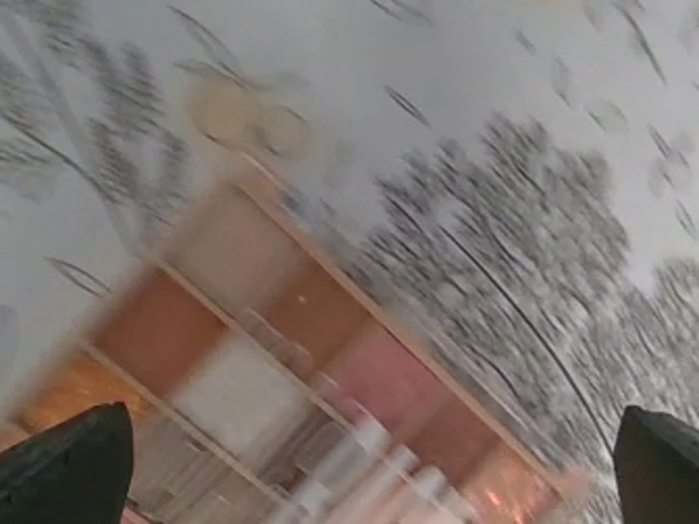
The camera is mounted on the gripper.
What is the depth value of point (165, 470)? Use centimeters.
Estimated at 17 cm.

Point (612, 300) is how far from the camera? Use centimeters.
The camera is 19 cm from point (612, 300).

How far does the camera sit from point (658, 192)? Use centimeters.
About 18 cm.

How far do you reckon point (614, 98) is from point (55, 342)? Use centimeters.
Roughly 12 cm in a straight line.

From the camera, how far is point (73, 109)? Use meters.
It's 0.15 m away.

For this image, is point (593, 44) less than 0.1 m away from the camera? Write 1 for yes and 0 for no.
0

